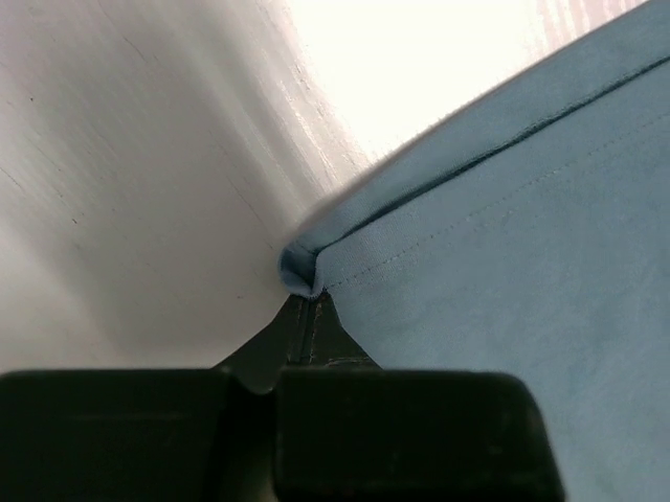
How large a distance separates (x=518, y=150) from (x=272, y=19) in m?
0.086

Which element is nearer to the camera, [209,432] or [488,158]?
[209,432]

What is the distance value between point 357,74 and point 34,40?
86 millimetres

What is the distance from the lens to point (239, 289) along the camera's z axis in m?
0.149

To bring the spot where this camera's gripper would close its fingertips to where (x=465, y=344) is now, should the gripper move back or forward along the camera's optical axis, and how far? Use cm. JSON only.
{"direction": "forward", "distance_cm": 2.0}

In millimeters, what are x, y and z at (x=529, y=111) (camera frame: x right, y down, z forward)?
(63, -45, 128)

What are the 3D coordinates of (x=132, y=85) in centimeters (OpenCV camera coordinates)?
(-5.4, -4.7, 11.3)

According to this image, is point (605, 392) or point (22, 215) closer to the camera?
point (22, 215)

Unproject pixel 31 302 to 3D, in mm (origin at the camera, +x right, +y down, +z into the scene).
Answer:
(-103, 17, 141)

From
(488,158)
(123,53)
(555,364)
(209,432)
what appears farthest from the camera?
(555,364)

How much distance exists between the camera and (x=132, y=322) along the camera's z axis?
0.150 m

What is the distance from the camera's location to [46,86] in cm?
11.0

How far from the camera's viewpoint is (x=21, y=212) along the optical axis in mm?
126

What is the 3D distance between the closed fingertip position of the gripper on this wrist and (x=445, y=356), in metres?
0.064

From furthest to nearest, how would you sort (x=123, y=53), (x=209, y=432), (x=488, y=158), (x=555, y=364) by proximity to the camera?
1. (x=555, y=364)
2. (x=488, y=158)
3. (x=123, y=53)
4. (x=209, y=432)

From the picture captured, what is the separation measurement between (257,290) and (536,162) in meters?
0.105

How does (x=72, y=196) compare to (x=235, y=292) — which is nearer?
(x=72, y=196)

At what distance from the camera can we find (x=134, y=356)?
0.157m

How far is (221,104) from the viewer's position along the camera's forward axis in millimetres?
118

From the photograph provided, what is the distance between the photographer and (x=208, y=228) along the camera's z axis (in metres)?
0.136

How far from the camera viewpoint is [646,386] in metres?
0.196

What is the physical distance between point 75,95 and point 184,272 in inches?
2.44

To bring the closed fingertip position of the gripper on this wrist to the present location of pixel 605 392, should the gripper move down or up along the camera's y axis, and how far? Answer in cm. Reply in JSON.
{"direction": "down", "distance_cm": 4.9}

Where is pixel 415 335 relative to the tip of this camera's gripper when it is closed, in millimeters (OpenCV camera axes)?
(40, 15, 14)

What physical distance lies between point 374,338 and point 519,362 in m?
0.069

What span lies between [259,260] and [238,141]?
4.2 centimetres

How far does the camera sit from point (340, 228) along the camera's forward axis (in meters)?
0.138
